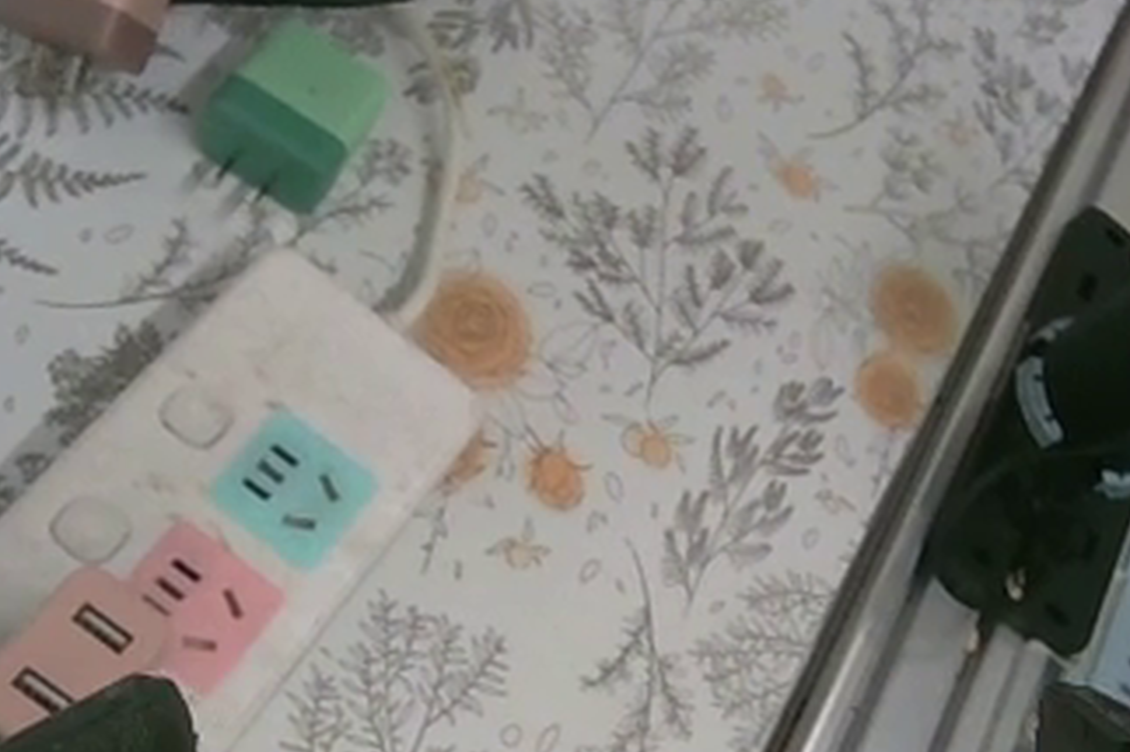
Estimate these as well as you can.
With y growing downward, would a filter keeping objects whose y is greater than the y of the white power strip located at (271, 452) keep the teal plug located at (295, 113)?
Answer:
no
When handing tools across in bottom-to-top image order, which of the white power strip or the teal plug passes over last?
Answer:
the teal plug
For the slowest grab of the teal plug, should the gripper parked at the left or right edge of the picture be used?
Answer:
right
